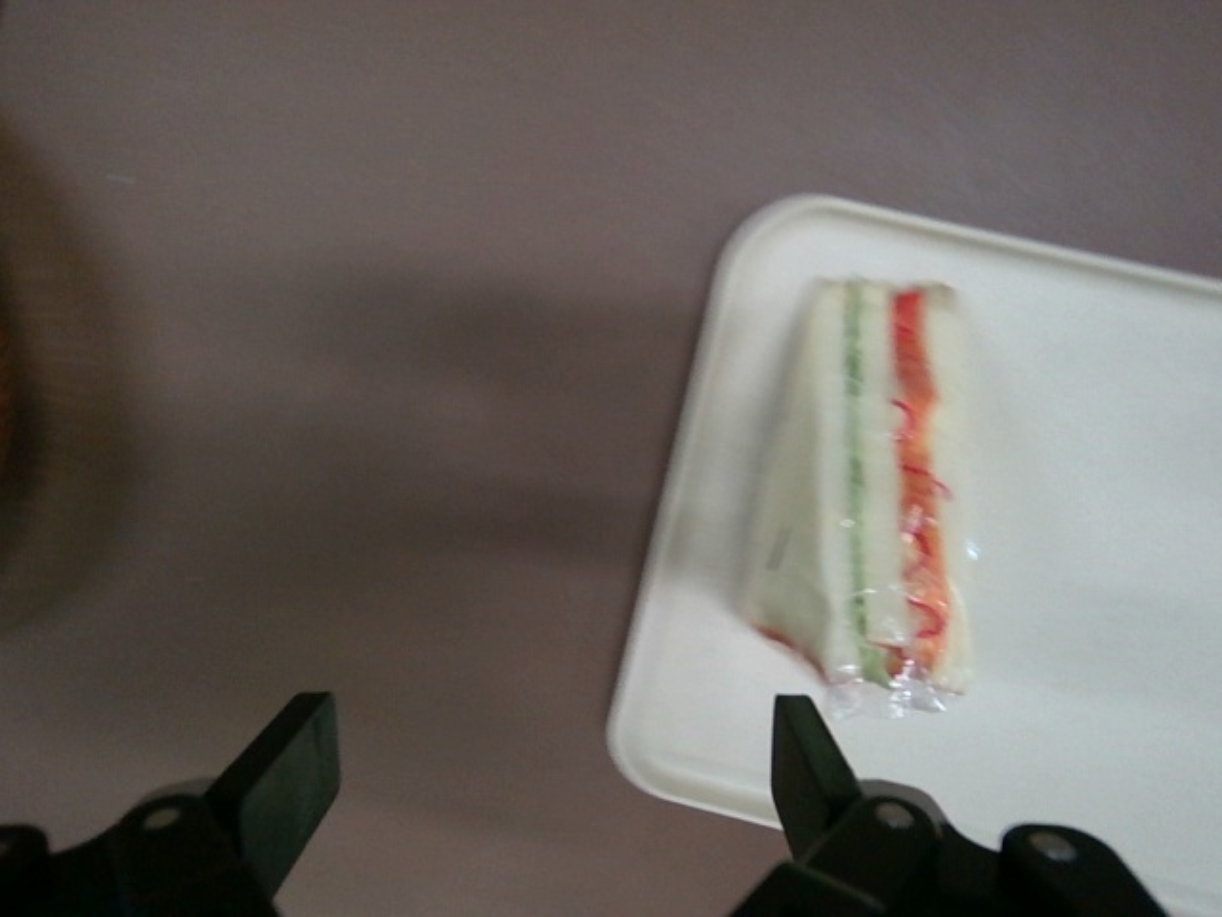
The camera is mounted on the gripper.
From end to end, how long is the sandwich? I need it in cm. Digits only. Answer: 15.1
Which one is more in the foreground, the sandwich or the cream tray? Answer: sandwich
